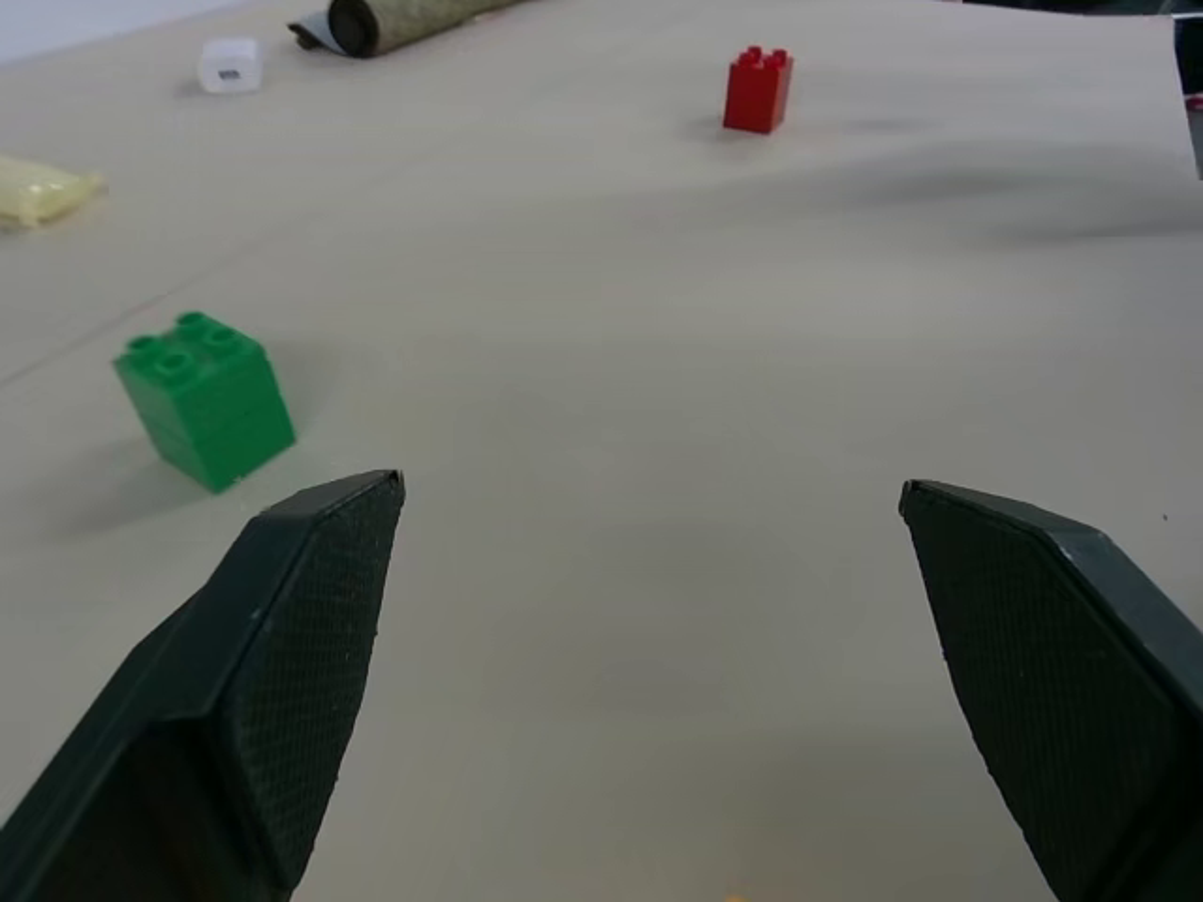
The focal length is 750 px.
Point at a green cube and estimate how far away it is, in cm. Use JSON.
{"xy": [203, 399], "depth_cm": 20.7}
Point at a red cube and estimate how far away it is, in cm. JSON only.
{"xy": [756, 87], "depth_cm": 42.9}
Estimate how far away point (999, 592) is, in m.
0.078
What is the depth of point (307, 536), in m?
0.072
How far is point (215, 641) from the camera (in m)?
0.060
